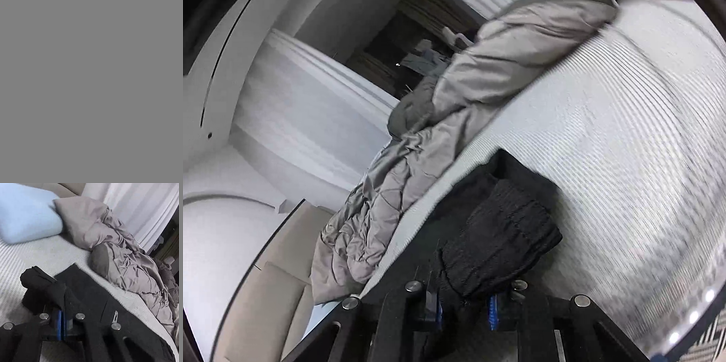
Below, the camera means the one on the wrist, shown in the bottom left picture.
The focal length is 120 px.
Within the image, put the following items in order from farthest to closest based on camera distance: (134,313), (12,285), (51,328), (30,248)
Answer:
(134,313) → (30,248) → (12,285) → (51,328)

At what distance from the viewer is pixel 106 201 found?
1.60 m

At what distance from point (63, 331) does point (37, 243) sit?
41.4cm

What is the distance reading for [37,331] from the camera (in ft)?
0.20

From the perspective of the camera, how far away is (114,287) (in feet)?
2.10

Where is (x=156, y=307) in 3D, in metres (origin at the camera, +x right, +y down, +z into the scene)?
(0.490, 0.250, 0.703)

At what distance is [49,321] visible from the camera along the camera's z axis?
0.07 m

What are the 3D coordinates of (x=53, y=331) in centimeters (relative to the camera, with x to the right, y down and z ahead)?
(-2.2, 4.0, 6.8)

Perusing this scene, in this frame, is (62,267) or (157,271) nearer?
(62,267)

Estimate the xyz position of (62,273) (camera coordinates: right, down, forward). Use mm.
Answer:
(-93, 5, 393)

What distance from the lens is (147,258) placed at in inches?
33.23

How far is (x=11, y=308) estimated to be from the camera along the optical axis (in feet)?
0.61

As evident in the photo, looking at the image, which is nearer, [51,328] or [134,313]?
[51,328]

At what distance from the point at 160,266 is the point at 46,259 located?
1056mm

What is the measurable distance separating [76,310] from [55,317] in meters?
0.02

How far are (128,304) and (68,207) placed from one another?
0.63 m

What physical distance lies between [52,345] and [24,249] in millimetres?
303

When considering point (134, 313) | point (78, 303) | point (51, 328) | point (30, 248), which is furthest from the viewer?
point (134, 313)

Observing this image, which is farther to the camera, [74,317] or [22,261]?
[22,261]

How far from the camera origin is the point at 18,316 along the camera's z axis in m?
0.19

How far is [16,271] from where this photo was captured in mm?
256

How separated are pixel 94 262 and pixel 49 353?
1.639 ft

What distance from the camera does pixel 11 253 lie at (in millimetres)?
278
